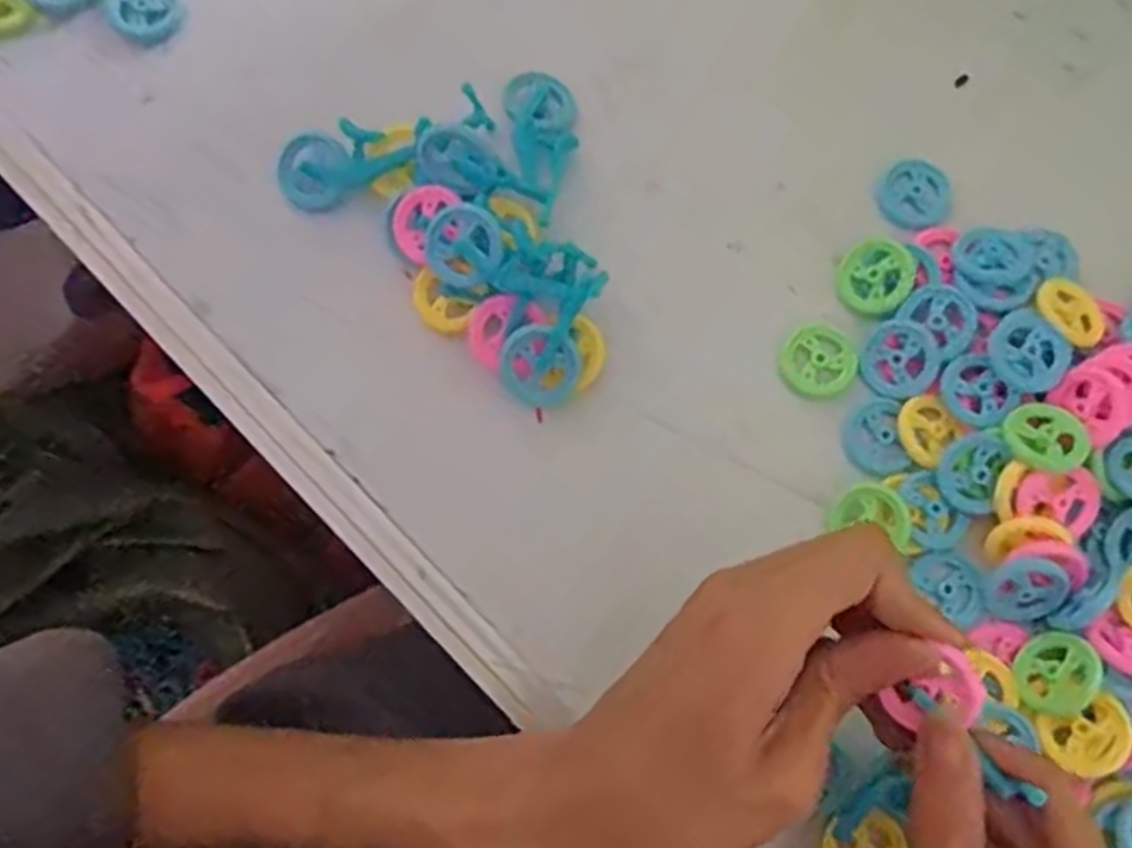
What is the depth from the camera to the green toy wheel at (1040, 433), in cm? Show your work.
Opposite edges: (1001, 437), (1089, 438)
Actual span across the view: about 3.2 cm
Span in the image = sqrt((1089 - 1001)^2 + (438 - 437)^2) = 88 px
Focal length: about 880 px
Distance = focal length * actual span / span in the image = 880 * 3.2 / 88 = 32.0 cm
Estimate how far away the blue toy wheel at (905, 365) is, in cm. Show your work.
Opposite edges: (899, 319), (899, 401)
Actual span across the view: about 3.2 cm
Span in the image = 401 - 319 = 82 px
Distance = focal length * actual span / span in the image = 880 * 3.2 / 82 = 34.3 cm
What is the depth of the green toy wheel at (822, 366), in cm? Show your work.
Opposite edges: (777, 362), (858, 362)
Actual span across the view: about 3.2 cm
Span in the image = 858 - 777 = 81 px
Distance = focal length * actual span / span in the image = 880 * 3.2 / 81 = 34.8 cm
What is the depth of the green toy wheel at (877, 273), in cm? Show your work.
Opposite edges: (835, 277), (916, 277)
Actual span across the view: about 3.2 cm
Span in the image = 916 - 835 = 81 px
Distance = focal length * actual span / span in the image = 880 * 3.2 / 81 = 34.8 cm
